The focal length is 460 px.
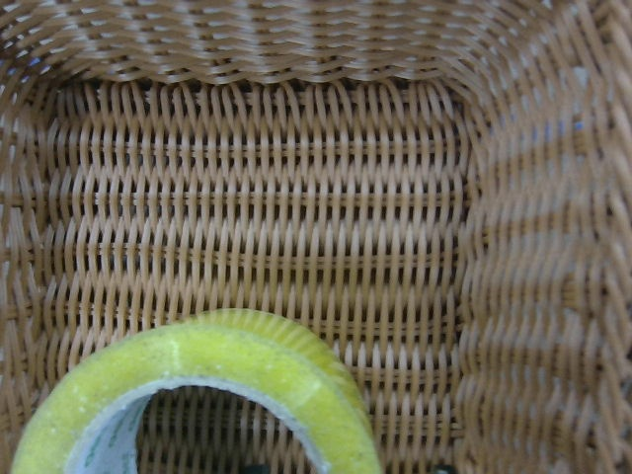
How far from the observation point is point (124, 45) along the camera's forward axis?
0.174 metres

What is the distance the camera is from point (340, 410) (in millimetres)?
133

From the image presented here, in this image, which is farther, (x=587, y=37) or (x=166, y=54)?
(x=166, y=54)

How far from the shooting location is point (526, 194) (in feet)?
0.512

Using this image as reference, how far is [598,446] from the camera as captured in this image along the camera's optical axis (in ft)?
0.412

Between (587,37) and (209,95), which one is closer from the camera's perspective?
(587,37)

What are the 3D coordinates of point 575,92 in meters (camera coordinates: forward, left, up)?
(0.140, -0.079, 0.045)

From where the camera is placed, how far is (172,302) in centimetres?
18.5

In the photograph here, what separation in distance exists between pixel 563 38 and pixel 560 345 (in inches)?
3.74

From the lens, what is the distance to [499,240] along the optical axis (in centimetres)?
16.6

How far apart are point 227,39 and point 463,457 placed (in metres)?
0.181

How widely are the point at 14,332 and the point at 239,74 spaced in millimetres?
136

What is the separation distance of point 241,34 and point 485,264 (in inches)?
4.84

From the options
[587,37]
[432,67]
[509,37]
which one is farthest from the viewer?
[432,67]

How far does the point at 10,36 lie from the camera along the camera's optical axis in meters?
0.167

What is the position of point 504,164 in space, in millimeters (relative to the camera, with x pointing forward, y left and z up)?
(165, -68, 27)

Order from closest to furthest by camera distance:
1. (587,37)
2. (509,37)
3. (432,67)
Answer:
1. (587,37)
2. (509,37)
3. (432,67)

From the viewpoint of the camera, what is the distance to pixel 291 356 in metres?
0.136

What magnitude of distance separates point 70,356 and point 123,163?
8.2cm

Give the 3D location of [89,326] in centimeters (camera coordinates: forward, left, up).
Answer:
(18.8, 9.3, -3.6)

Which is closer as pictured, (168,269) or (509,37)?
(509,37)

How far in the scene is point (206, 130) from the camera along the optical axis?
0.189m

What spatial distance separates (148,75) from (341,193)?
0.304 ft
